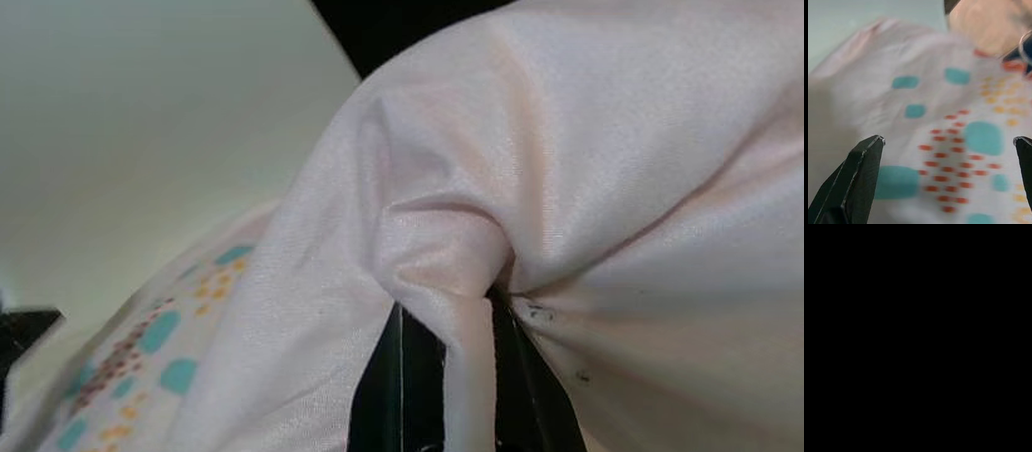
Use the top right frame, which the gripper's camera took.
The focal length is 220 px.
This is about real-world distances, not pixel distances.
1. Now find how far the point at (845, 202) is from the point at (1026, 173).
Estimated: 7.8 centimetres.
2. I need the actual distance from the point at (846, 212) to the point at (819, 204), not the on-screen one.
About 0.9 centimetres apart.
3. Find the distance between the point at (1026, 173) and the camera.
Roughly 10.0 centimetres from the viewpoint.
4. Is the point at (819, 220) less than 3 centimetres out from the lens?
Nope
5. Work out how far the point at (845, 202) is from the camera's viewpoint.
It's roughly 7.1 centimetres from the lens.
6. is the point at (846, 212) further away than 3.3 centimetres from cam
Yep
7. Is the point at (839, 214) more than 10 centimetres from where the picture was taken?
Nope
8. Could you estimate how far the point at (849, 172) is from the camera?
8.2 centimetres or so.
